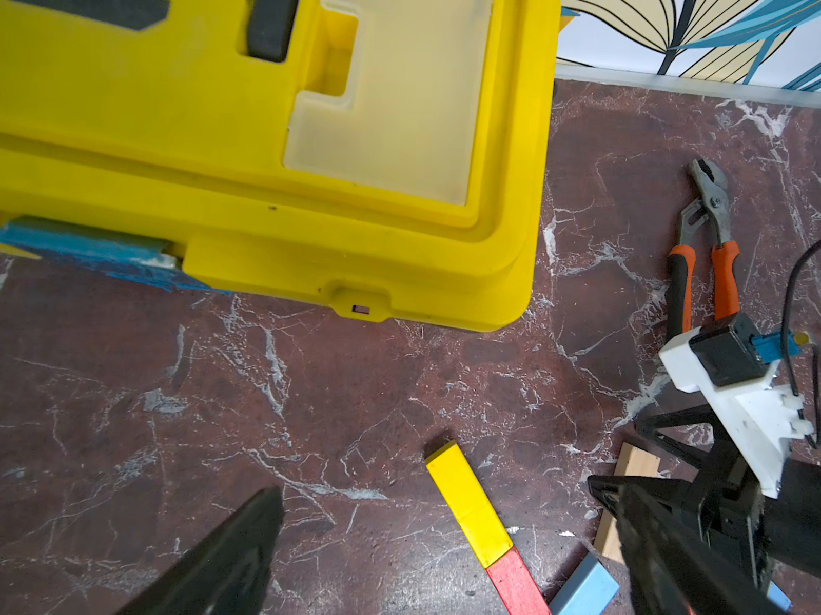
Q1. With 30 centimetres more along my pointing direction, would I still be short of the yellow bar at pixel x=468, y=501? (yes/no)
A1. no

Q2. The yellow bar at pixel x=468, y=501 on the left side of the tool? (yes/no)
A2. no

